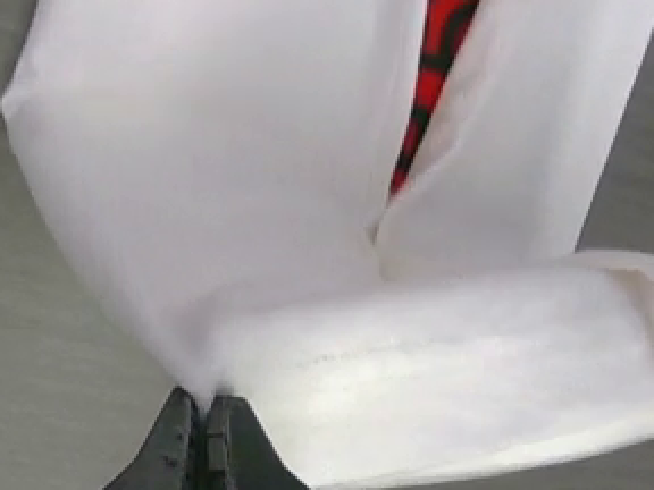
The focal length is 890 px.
Question: Which one is closer up, the spot at (119, 436) or the spot at (416, 355)?
Answer: the spot at (416, 355)

Question: Which one is closer up, the spot at (21, 248) or the spot at (600, 234)?
Answer: the spot at (21, 248)

Question: Which one is closer up, the spot at (350, 445) or the spot at (12, 293)?
Answer: the spot at (350, 445)

Question: From where this photo was taken, how far away is the spot at (282, 7)? [cm] Say it as you would aloud.
Answer: thirty-two centimetres

